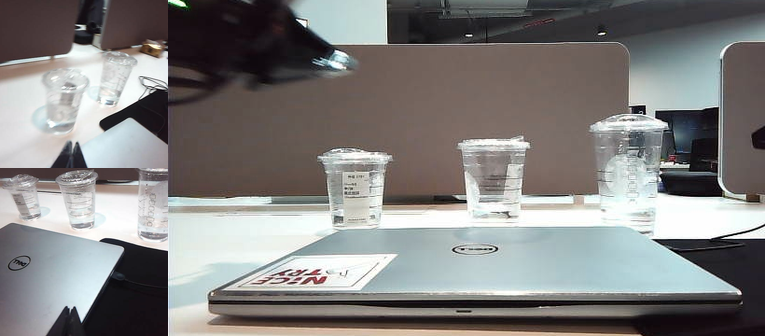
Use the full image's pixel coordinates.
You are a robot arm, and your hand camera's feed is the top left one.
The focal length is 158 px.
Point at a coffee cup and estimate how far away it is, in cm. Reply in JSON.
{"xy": [65, 100], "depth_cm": 30.7}
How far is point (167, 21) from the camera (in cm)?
122.9
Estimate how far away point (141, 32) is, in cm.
111.2
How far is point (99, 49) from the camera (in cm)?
102.6
